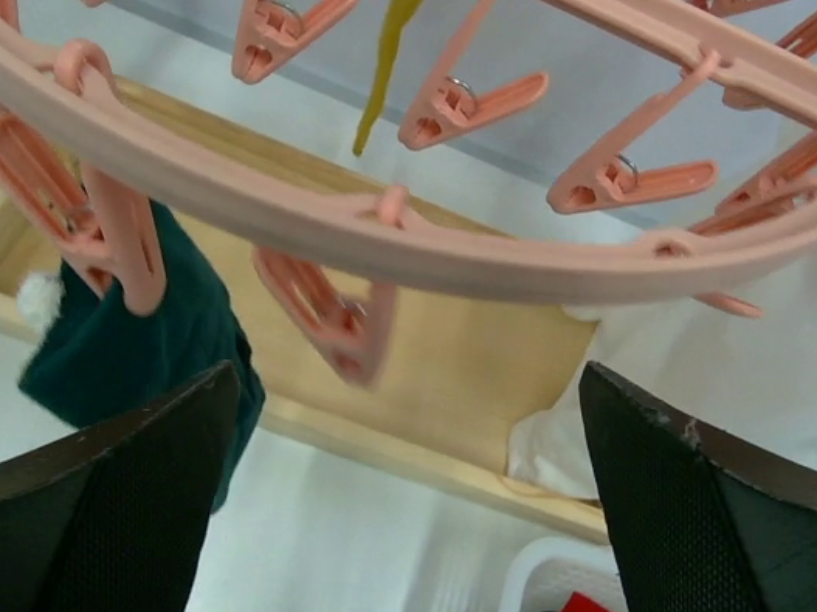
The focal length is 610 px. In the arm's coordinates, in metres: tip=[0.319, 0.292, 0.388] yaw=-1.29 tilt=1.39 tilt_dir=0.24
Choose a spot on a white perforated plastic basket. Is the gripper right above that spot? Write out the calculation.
White perforated plastic basket: at (551, 570)
Going straight down, the gripper lands at: (406, 372)
Error right in the image ≈ 0.178 m
Error up in the image ≈ -0.019 m
Image right, in the arm's axes = (cos(yaw), sin(yaw)) = (cos(-1.29), sin(-1.29)) = (0.277, -0.961)
Image up, in the arm's axes = (-sin(yaw), cos(yaw)) = (0.961, 0.277)
Move = error right · image right + error up · image up = 0.178 · (0.277, -0.961) + (-0.019) · (0.961, 0.277) = (0.031, -0.176) m
Target = tip + move = (0.319, 0.292) + (0.031, -0.176) = (0.350, 0.116) m
Length of the move = √(0.031² + (-0.176)²) = 0.179 m
Lined up (within 0.02 m)? 0.179 ≥ 0.02, so no
